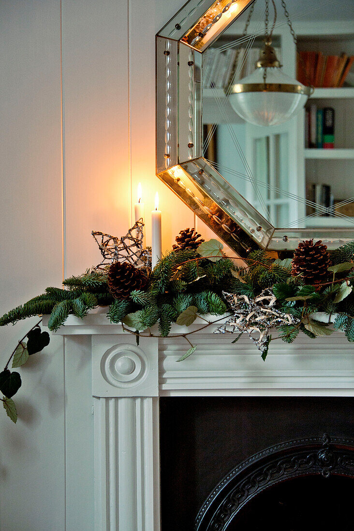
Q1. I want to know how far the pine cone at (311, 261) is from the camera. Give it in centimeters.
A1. 106.0

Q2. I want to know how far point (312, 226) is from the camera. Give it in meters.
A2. 1.272

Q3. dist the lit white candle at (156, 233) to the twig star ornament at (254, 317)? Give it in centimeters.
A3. 28.9

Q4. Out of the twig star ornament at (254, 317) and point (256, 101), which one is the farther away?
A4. point (256, 101)

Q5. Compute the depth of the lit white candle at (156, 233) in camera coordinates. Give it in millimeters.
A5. 1195

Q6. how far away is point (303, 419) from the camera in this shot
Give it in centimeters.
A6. 123.4

